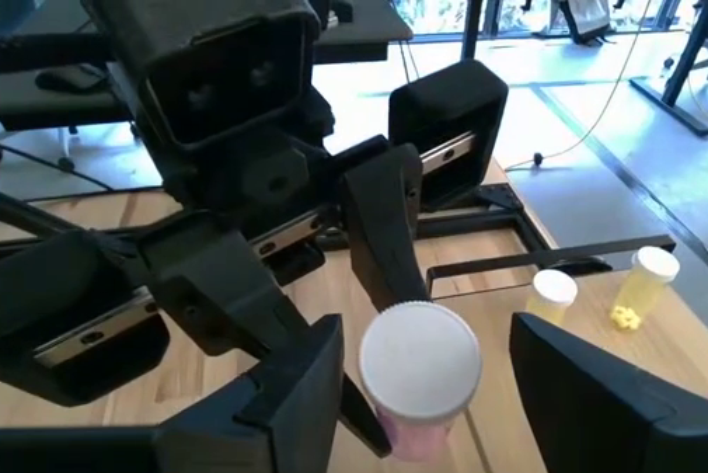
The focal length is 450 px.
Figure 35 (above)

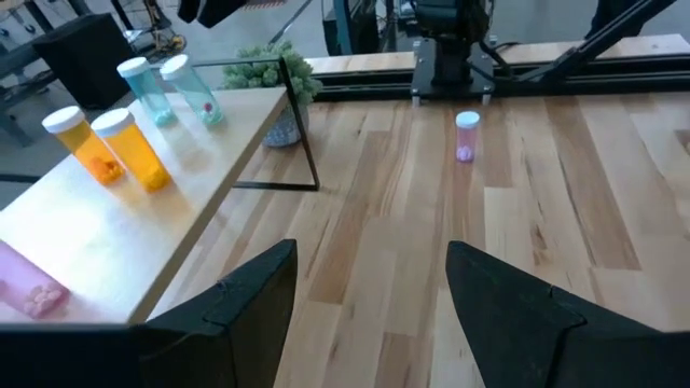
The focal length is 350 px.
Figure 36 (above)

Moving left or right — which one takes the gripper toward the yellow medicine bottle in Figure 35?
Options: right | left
right

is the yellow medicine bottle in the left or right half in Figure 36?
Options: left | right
left

